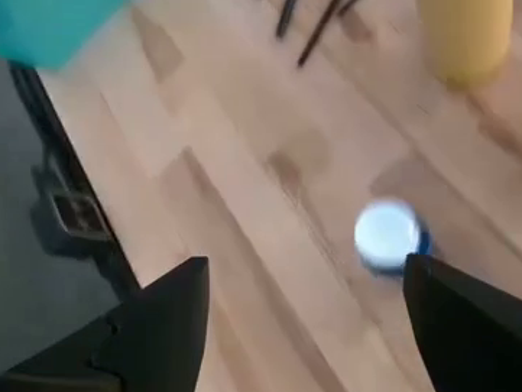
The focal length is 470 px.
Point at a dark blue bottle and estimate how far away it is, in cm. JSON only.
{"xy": [391, 237], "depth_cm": 20.5}
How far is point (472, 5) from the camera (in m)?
0.224
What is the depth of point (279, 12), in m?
0.375
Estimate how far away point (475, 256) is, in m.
0.278
